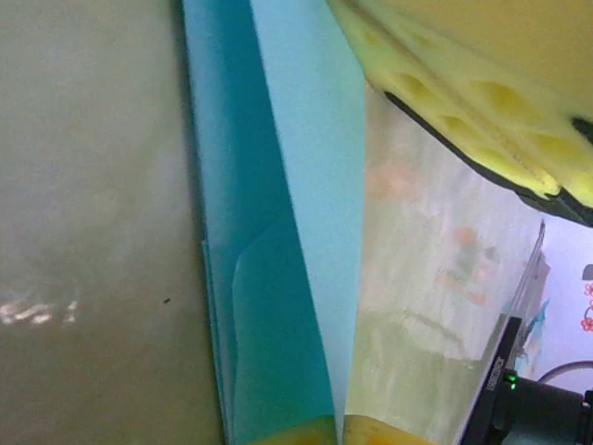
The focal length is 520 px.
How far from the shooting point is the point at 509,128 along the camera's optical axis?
7.3 cm

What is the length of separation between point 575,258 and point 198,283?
2.226ft

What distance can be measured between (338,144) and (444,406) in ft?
0.666

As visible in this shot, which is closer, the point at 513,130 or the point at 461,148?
the point at 513,130

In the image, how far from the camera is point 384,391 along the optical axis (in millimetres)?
151

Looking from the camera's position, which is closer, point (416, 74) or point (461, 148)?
point (416, 74)

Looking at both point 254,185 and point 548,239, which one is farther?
point 548,239

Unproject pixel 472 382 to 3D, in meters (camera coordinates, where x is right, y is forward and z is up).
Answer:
(0.111, 0.315, -0.101)

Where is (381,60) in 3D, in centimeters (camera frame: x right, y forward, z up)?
(1.3, 8.2, 2.5)

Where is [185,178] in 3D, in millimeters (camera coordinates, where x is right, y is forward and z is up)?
(-13, 63, 5)

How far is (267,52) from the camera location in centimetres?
6.4

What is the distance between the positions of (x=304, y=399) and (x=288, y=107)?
0.157ft

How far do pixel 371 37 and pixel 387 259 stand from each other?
68 mm

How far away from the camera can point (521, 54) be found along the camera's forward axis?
0.189 feet

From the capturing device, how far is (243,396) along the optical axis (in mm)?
79

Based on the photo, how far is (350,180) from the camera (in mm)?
86

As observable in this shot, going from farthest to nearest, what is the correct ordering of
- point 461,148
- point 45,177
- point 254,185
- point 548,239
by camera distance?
point 548,239
point 461,148
point 254,185
point 45,177

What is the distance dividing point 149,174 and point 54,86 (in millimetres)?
14

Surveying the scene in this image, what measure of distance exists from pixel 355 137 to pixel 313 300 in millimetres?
27

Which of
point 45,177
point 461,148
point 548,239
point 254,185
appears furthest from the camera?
point 548,239

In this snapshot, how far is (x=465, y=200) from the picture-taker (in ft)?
0.660

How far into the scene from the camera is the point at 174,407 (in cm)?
6.8

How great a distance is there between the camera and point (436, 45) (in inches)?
2.51
